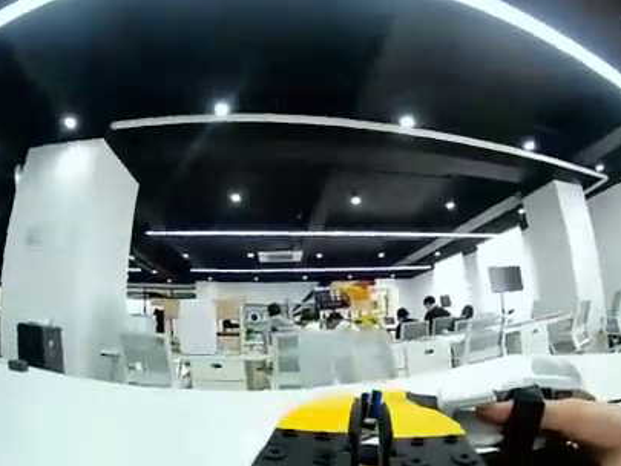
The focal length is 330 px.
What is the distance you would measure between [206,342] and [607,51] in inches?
163.65

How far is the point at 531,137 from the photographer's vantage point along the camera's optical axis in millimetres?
3102

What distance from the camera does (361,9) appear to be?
1932mm

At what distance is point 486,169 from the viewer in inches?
147.13

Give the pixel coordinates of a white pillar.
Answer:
[69, 249]

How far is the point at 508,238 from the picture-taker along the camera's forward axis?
221.78 inches

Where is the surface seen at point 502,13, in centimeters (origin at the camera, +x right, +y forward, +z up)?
(104.9, 131.7, 132.0)

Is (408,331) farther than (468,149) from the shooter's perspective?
Yes

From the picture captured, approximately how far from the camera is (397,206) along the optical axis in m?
5.04

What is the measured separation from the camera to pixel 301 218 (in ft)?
17.71

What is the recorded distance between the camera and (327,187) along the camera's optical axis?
177.68 inches

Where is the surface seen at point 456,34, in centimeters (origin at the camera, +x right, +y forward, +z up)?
(108.0, 202.1, 160.0)

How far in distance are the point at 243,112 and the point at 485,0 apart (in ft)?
6.95

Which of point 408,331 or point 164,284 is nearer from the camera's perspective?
point 408,331

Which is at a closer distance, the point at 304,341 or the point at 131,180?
the point at 304,341

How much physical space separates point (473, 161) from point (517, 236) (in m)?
2.88

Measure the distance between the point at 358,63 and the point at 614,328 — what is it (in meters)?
4.34

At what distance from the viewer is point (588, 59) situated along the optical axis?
1426 mm
